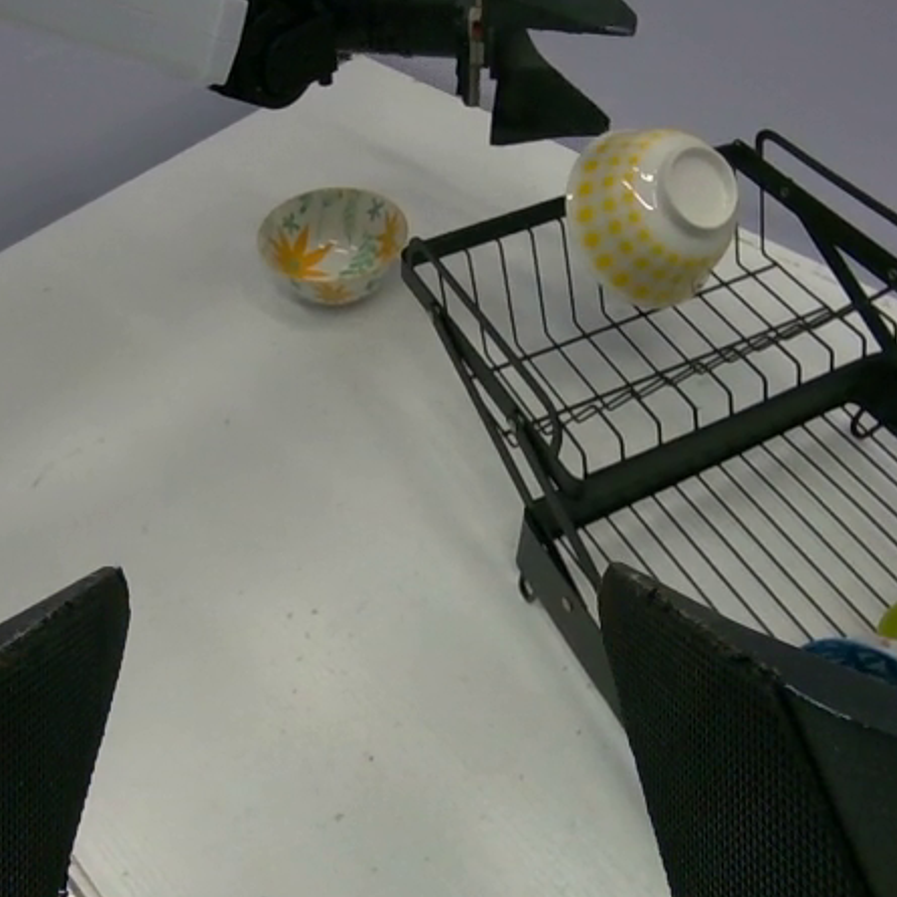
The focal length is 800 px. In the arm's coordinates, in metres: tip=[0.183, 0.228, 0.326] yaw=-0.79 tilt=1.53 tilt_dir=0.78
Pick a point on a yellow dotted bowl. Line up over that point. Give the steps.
Yellow dotted bowl: pixel (652, 198)
Going straight down, the gripper lands at: (409, 882)
Error right in the picture ~ 0.160 m
Error up in the picture ~ 0.339 m
Picture right, in the arm's axes = (cos(yaw), sin(yaw)) = (cos(-0.79), sin(-0.79)) = (0.704, -0.710)
Picture up, in the arm's axes = (-sin(yaw), cos(yaw)) = (0.710, 0.704)
Move = error right * picture right + error up * picture up = 0.160 * (0.704, -0.710) + 0.339 * (0.710, 0.704) = (0.353, 0.125) m
New position = tip + move = (0.183, 0.228) + (0.353, 0.125) = (0.536, 0.353) m
Length of the move = sqrt(0.353**2 + 0.125**2) = 0.374 m
Lined up to begin with (within 0.02 m)? 0.374 >= 0.02, so no
